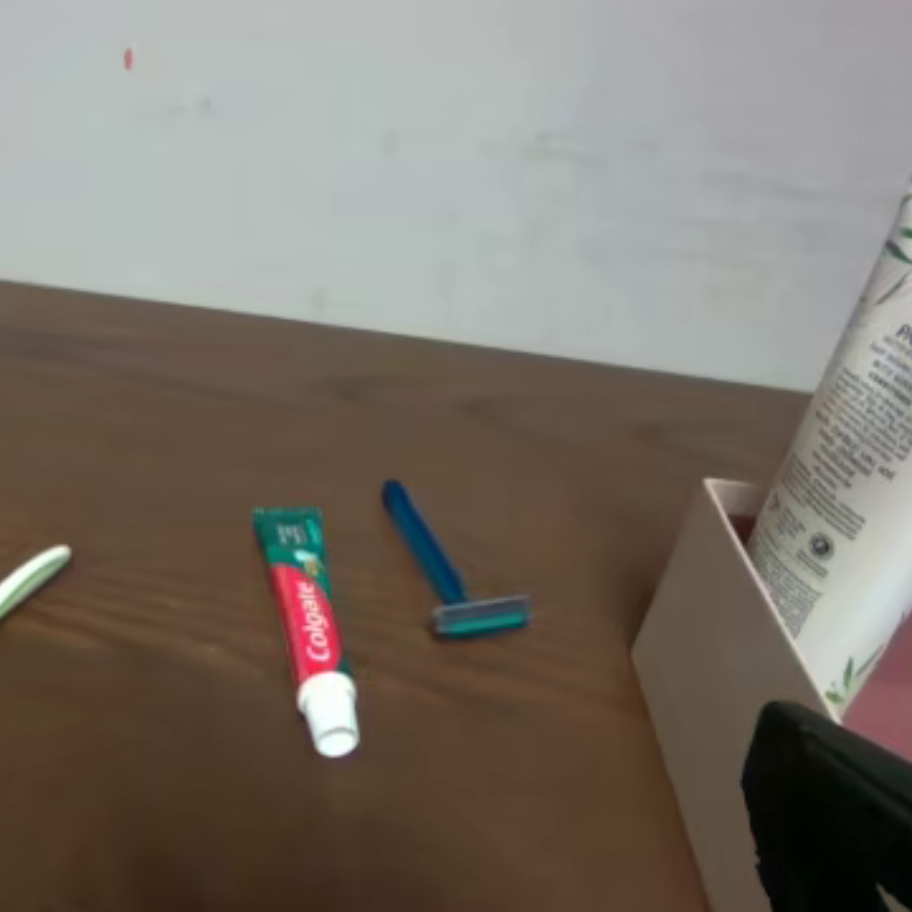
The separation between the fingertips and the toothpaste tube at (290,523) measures 300 mm.
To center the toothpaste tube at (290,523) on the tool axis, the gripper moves 23 mm to the left and 129 mm down.
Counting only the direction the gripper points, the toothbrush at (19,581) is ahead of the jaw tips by 214 mm.
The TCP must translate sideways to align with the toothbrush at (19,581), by 133 mm to the left.
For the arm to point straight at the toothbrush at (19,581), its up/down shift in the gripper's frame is 124 mm down.
